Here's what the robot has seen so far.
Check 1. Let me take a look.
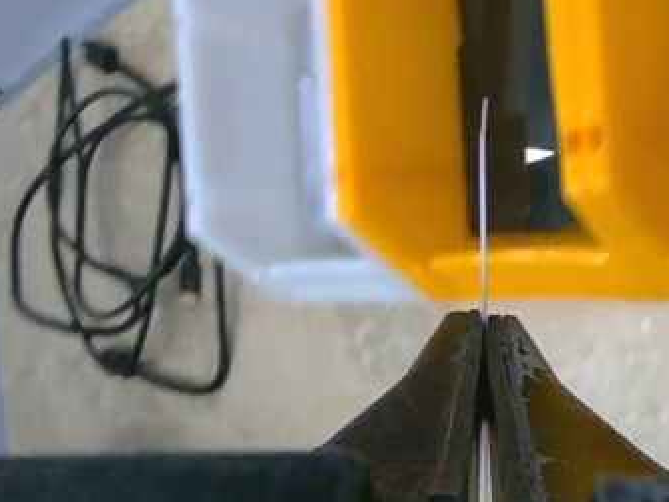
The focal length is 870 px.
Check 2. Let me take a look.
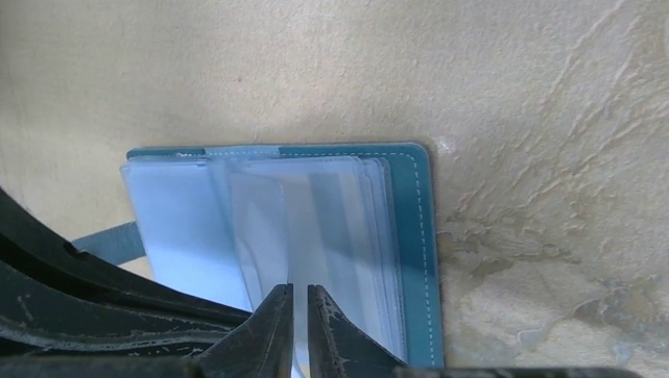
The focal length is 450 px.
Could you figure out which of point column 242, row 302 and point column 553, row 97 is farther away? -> point column 242, row 302
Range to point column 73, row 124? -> 26.0 centimeters
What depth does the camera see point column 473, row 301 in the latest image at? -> 15.6 centimeters
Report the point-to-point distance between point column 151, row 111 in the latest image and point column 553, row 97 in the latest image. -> 17.3 centimeters
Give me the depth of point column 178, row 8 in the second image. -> 18.3 centimeters
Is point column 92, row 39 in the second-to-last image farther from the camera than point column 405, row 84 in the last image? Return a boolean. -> true
